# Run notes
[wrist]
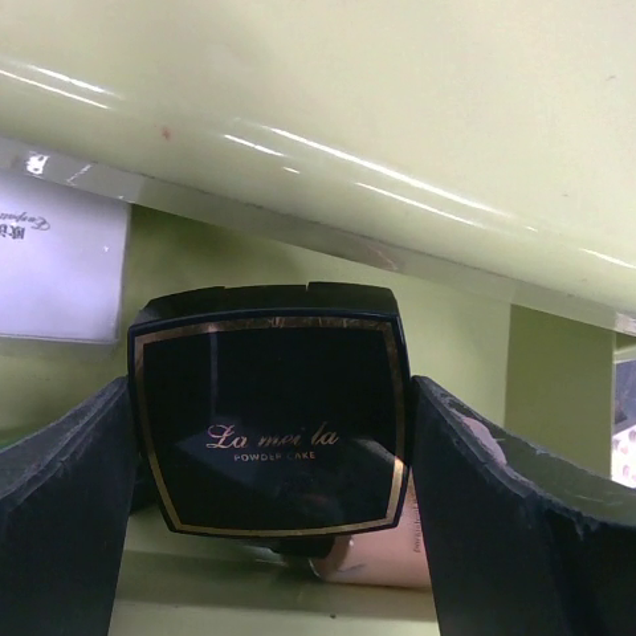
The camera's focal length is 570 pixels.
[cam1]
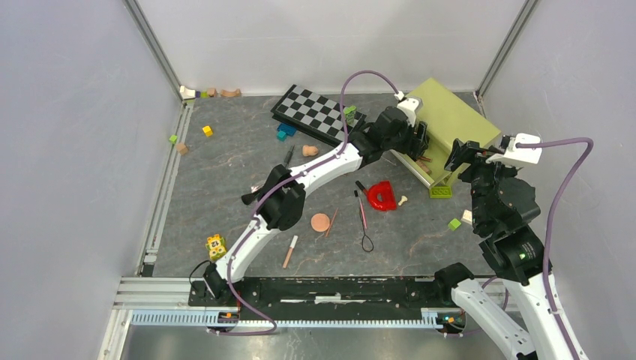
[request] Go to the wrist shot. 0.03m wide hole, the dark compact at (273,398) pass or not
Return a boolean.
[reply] False
